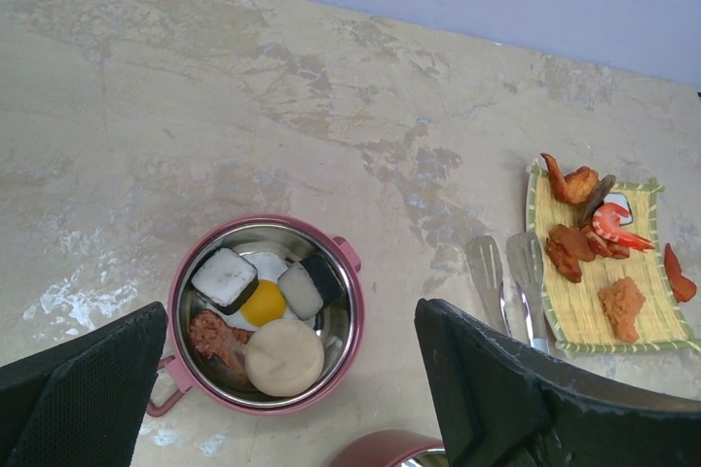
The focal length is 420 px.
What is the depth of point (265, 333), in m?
0.31
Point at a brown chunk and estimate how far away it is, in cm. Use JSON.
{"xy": [622, 299], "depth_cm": 45.7}
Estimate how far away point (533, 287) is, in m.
0.46
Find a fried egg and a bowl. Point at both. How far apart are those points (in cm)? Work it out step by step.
Fried egg: at (264, 308), depth ≈ 34.3 cm
Bowl: at (276, 233), depth ≈ 33.9 cm
Gap in the image plane ≈ 6.2 cm
Depth gap = 34.3 − 33.9 = 0.4 cm
Distance = √(gap in the image plane² + depth gap²) = √(6.2² + 0.4²) = 6.2 cm
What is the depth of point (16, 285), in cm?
30.9
